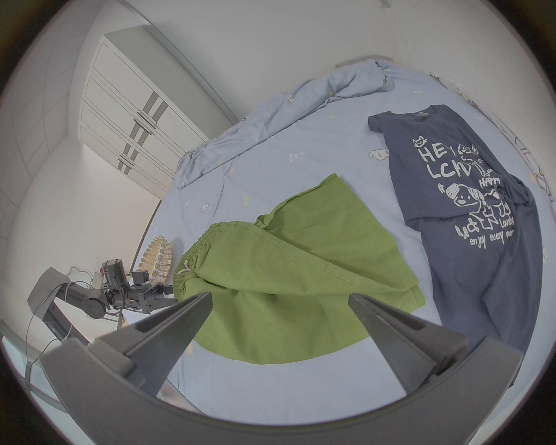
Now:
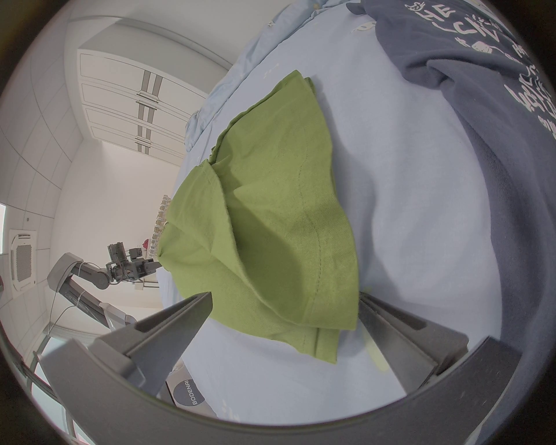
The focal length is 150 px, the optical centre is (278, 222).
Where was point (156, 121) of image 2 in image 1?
[146, 145]
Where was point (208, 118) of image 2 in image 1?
[212, 166]
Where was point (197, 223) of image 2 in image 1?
[260, 291]
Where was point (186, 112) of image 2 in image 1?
[180, 146]
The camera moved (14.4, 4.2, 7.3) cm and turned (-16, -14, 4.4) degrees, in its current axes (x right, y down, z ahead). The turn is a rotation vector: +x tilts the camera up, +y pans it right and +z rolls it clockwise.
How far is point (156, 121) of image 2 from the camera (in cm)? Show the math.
Match in image 1: (146, 145)
Lens distortion: too large to triangulate
Depth ≈ 112.9 cm
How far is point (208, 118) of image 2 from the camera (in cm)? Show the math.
Match in image 1: (212, 166)
Lens distortion: too large to triangulate
Depth ≈ 62.7 cm
